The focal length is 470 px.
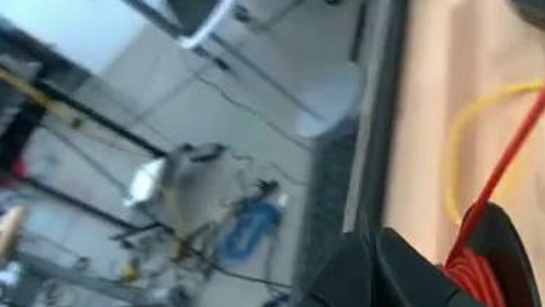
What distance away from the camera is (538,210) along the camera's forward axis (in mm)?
268

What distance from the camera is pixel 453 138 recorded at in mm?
353

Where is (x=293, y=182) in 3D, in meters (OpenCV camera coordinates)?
(0.090, 0.122, 1.913)

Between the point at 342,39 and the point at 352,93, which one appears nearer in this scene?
the point at 352,93

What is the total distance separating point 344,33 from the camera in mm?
2257

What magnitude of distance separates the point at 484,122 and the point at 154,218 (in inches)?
97.86

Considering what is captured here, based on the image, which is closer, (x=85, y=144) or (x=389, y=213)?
(x=389, y=213)

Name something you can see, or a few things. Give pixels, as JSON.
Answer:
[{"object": "small coil", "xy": [495, 268]}, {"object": "thin red cord", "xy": [544, 99]}]

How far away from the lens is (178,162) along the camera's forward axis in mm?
2772

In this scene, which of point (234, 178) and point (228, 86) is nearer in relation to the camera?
point (234, 178)

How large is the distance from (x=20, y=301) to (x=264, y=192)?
112.5 centimetres

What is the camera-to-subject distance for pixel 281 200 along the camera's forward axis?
191.3cm

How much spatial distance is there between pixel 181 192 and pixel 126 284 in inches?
22.84

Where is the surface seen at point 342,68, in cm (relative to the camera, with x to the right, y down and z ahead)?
(32.0, -38.6, 210.3)

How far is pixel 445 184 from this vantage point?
338 millimetres

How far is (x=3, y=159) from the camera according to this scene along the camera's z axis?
2337 millimetres

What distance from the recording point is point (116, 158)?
11.851 feet

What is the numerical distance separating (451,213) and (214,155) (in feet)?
7.89
